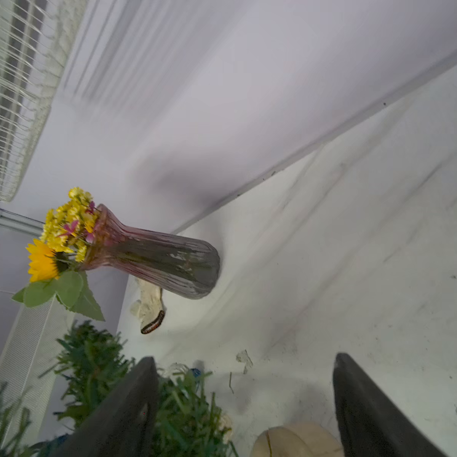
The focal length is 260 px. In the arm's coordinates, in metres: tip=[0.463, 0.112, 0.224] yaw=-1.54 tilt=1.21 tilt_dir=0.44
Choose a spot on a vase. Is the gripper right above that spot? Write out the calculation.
Vase: pixel (176, 262)
Spot straight below the gripper: (422, 388)
Error right in the image ≈ -0.283 m
Error up in the image ≈ 0.169 m
Image right, in the arm's axes = (cos(yaw), sin(yaw)) = (cos(-1.54), sin(-1.54)) = (0.031, -1.000)
Image up, in the arm's axes = (-sin(yaw), cos(yaw)) = (1.000, 0.031)
Move = error right · image right + error up · image up = -0.283 · (0.031, -1.000) + 0.169 · (1.000, 0.031) = (0.160, 0.288) m
Target = tip + move = (0.463, 0.112) + (0.160, 0.288) = (0.623, 0.400) m
Distance to move = √(0.160² + 0.288²) = 0.329 m
Lined up (within 0.02 m)? 0.329 ≥ 0.02, so no
